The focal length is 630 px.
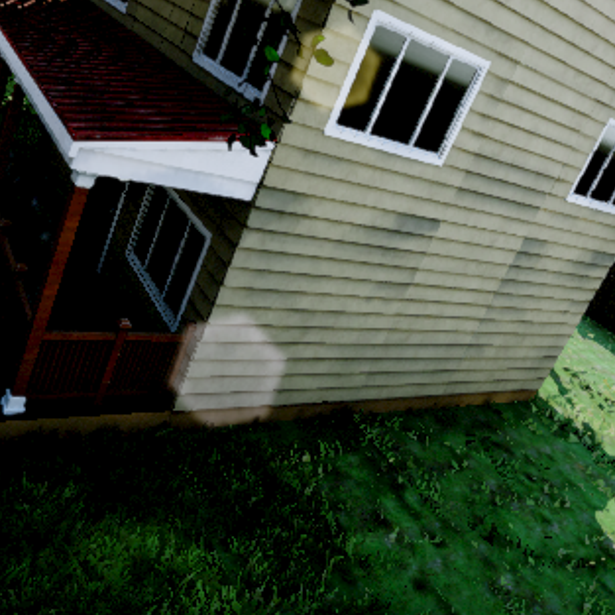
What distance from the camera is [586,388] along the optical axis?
14792 millimetres

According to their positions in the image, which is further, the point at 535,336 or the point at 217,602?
the point at 535,336

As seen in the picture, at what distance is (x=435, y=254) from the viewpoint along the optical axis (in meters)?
8.82

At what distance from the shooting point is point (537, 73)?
786 centimetres

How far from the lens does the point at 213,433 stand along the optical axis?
8263 millimetres

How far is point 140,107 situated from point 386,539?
5.65 metres

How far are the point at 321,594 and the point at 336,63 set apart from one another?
536 cm

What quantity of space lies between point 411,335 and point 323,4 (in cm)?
519

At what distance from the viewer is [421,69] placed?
271 inches

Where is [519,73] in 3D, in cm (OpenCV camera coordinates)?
(270, -299, 769)

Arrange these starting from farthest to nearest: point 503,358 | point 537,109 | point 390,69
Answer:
point 503,358, point 537,109, point 390,69

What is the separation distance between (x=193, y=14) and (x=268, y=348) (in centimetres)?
458

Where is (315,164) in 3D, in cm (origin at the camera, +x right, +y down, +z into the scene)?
(9, -160, 678)

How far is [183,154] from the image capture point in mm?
5889

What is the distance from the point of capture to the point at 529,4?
712cm

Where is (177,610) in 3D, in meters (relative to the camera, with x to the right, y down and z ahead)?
(-1.13, 2.54, 5.94)

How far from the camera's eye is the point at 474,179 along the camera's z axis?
8370 mm

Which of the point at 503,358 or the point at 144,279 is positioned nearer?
the point at 144,279

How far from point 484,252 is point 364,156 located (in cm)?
316

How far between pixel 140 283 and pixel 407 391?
14.9ft

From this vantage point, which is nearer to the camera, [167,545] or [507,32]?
[167,545]

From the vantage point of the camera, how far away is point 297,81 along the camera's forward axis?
20.1ft

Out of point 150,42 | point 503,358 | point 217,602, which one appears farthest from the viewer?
point 503,358
